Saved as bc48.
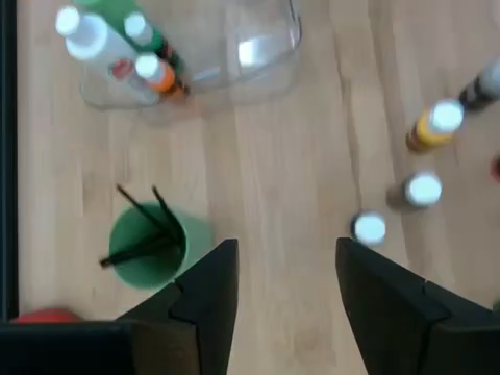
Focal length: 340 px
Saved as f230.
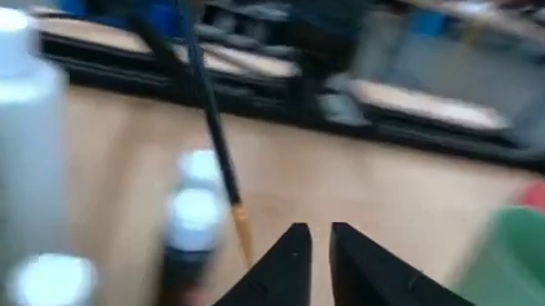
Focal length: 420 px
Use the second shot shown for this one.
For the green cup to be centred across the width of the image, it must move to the left.
